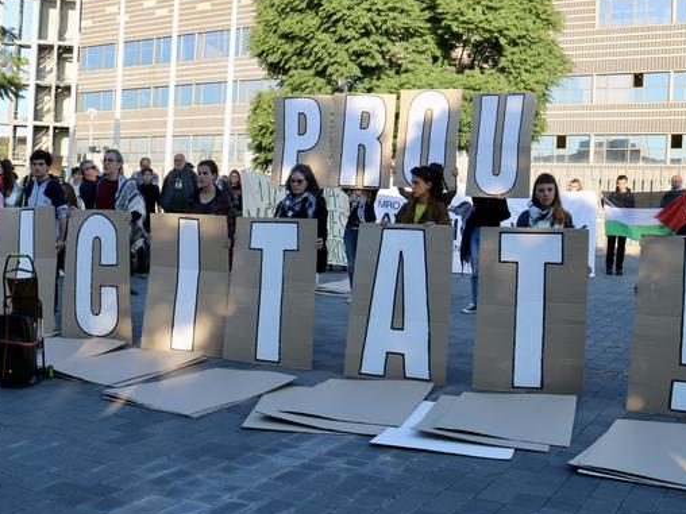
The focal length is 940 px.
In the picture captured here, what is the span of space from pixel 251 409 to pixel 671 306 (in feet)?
10.3

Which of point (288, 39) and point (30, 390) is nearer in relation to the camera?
point (30, 390)

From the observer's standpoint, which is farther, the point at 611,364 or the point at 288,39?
the point at 288,39

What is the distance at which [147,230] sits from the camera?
14346 millimetres

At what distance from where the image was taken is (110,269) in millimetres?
9116

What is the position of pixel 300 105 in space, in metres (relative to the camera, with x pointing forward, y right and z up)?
(9.94, -0.45, 1.60)

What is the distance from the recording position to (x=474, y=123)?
377 inches

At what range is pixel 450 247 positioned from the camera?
7.71 m

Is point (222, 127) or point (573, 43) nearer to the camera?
point (573, 43)

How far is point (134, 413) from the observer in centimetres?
651

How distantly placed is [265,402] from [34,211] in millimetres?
4126

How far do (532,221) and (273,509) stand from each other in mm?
4990

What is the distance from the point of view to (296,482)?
5.07 meters

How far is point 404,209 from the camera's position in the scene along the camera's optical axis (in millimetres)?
8728

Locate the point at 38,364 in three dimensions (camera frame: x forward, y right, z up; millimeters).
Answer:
(7560, -2513, -892)

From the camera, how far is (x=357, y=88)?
38017 mm

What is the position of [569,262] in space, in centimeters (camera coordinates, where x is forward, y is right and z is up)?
(739, 174, -4)

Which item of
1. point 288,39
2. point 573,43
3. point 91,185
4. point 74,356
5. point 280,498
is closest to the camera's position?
point 280,498

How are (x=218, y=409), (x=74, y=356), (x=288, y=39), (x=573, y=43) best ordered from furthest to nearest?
1. (x=573, y=43)
2. (x=288, y=39)
3. (x=74, y=356)
4. (x=218, y=409)

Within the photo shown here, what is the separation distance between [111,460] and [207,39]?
62.2 m

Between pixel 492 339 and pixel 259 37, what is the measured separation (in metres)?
33.9

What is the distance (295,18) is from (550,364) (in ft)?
109

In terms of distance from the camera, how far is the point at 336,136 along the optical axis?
10146mm
